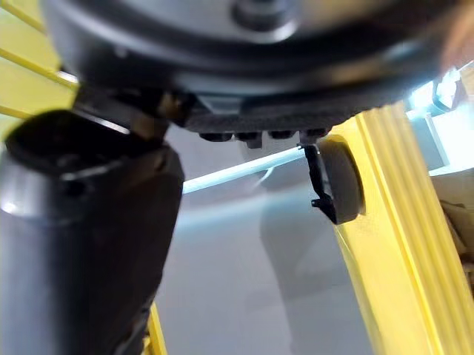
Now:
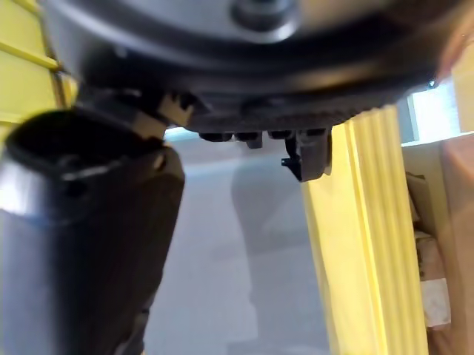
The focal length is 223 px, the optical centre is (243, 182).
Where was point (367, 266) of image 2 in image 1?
[421, 310]
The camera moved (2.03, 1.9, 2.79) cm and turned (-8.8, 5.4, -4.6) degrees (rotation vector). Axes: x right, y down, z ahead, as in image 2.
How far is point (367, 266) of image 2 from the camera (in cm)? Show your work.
Same point in image 1: (421, 310)
Lens distortion: small
Corrected for the turn = (421, 310) rotated by (8.8, -5.4, 4.6) degrees = (370, 273)
Parallax in y = 273 − 266 = 7 px, too small to triangulate
Depth by eye ≈ 21.6 cm
